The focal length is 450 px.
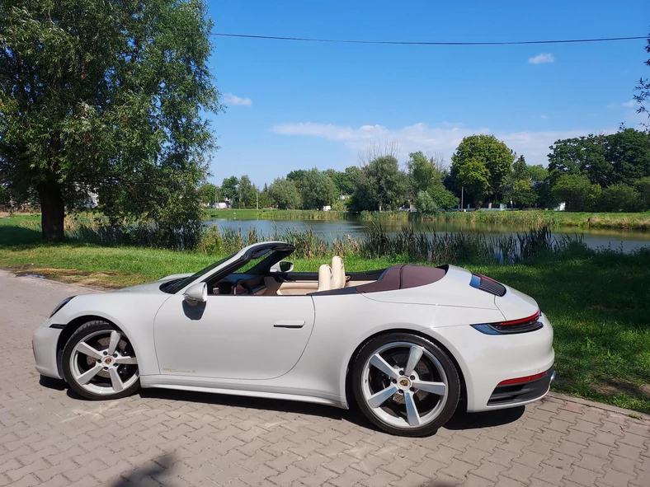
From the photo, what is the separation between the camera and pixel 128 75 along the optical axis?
1709cm

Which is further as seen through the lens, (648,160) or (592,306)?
(648,160)

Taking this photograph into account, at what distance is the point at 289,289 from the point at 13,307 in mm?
6018

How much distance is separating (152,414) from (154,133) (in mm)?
15165

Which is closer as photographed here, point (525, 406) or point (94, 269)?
point (525, 406)

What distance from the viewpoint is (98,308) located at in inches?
158

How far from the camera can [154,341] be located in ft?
12.7

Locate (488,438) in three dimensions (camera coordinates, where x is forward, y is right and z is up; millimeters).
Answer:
(3352, 1211, -1446)

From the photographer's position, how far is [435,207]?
5806 centimetres

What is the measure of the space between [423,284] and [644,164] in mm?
86869

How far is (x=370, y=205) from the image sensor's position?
64.2 meters

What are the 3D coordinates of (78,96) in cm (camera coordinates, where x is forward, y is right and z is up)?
(1633, -887, 529)

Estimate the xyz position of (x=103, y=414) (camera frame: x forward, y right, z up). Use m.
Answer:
(3.77, -1.84, -1.43)

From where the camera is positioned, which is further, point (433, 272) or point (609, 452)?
point (433, 272)

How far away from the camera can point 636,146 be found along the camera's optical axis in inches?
2916

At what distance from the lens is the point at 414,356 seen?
327cm

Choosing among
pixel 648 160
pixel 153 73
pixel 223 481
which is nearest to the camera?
pixel 223 481

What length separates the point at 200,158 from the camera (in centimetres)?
2009

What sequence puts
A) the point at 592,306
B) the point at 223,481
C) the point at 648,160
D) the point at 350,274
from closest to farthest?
the point at 223,481 → the point at 350,274 → the point at 592,306 → the point at 648,160

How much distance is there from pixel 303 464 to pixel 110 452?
4.44 feet

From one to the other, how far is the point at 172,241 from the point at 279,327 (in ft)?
59.3

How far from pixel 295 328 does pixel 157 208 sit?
1712cm

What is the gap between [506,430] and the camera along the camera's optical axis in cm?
348
